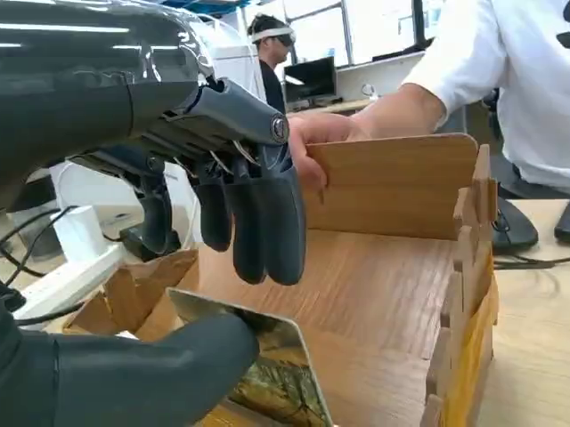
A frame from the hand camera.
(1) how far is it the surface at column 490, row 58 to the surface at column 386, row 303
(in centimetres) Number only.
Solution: 44.0
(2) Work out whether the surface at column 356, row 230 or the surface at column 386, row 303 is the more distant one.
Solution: surface at column 356, row 230
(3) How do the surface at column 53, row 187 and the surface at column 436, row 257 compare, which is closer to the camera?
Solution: surface at column 436, row 257
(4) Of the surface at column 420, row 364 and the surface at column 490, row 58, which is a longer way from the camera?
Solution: surface at column 490, row 58
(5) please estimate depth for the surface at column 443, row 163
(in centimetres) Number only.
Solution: 22.1
